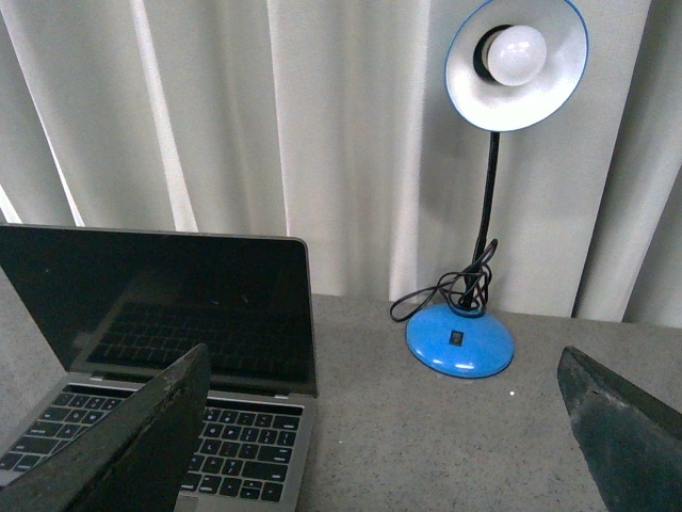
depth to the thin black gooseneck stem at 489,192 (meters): 0.499
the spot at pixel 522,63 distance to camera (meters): 0.362
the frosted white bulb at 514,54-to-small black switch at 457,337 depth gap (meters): 0.167
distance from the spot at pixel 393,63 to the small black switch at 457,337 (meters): 0.341
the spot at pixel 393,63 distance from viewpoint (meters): 0.503
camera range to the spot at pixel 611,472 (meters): 0.084
